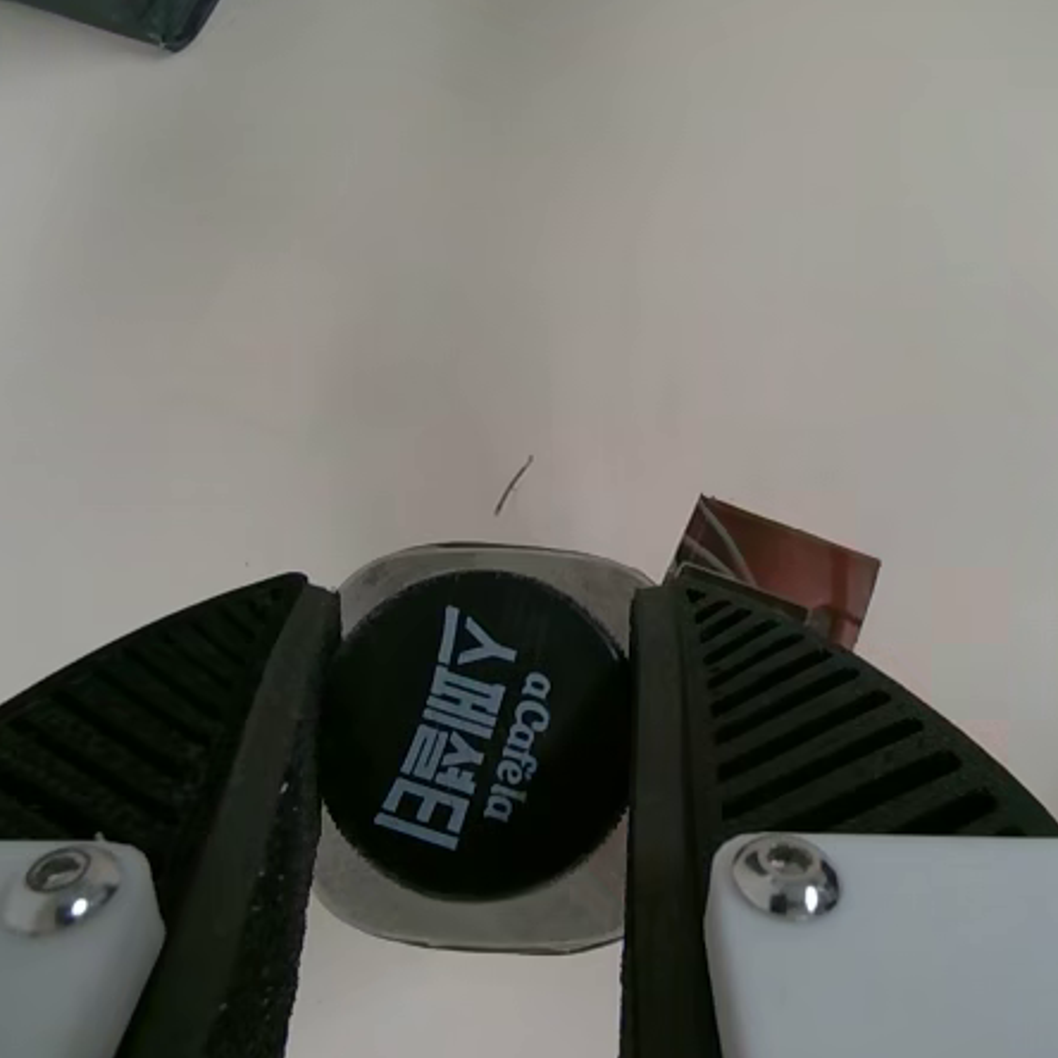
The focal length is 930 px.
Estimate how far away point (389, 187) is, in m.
0.330
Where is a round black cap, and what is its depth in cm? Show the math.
Position in the image: (473, 737)
Edge pixels: (475, 573), (475, 897)
Apparent size = 897 - 573 = 324 px
True size ≈ 3.7 cm
Depth = focal length * true size / apparent size = 930 * 3.7 / 324 = 10.6 cm
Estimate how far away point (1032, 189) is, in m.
0.324
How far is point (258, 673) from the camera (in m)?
0.102
